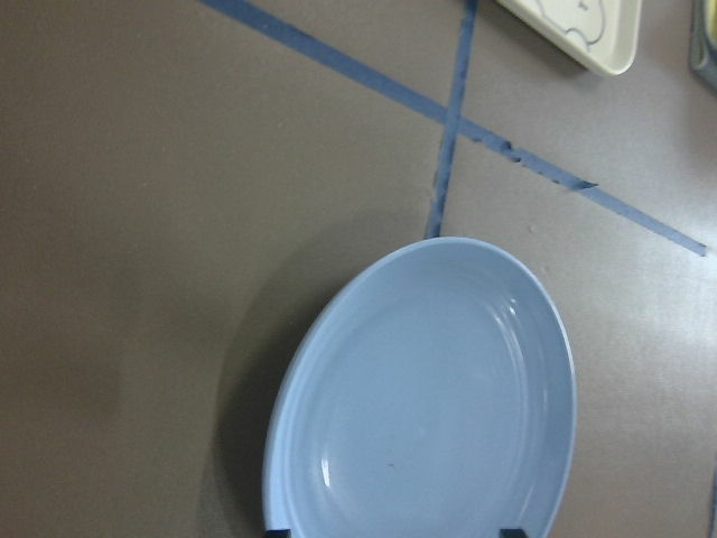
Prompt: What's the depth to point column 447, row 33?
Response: It's about 11.2 in away.

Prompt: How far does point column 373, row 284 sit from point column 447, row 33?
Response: ~5.9 in

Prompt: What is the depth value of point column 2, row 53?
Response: Around 6.8 in.

